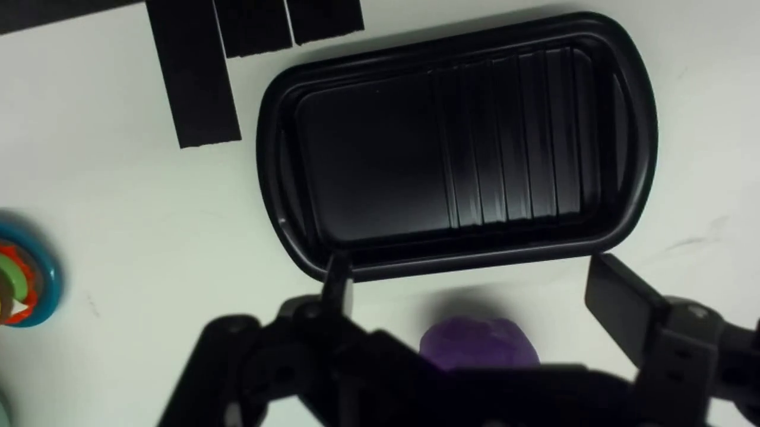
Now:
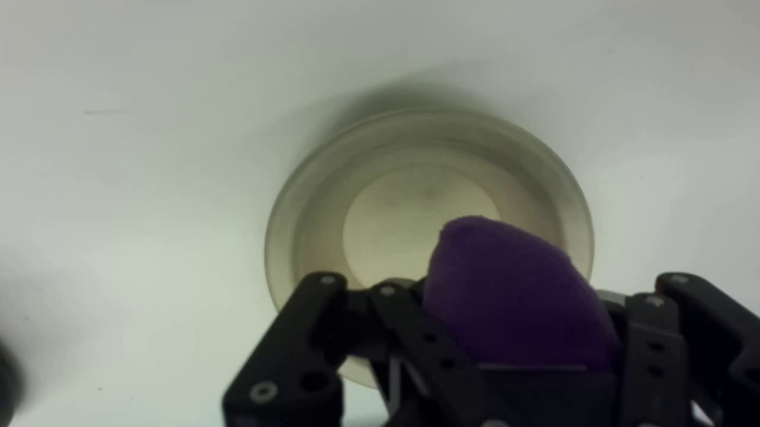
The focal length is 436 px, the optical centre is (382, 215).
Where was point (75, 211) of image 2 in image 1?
out of view
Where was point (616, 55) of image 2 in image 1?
out of view
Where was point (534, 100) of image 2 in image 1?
out of view
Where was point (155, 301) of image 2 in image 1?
out of view
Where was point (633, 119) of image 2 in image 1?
out of view
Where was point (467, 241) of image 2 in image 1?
on the gripper
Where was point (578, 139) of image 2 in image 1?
out of view
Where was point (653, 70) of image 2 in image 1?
out of view
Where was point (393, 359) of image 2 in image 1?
on the gripper
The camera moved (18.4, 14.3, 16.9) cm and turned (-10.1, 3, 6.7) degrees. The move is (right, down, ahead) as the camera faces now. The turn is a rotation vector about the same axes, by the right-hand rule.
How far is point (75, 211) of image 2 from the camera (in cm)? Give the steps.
Same point in image 1: out of view, so can't triangulate
Estimated depth ≈ 24.2 cm
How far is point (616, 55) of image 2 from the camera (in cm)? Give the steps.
Same point in image 1: out of view, so can't triangulate
Estimated depth ≈ 20.5 cm
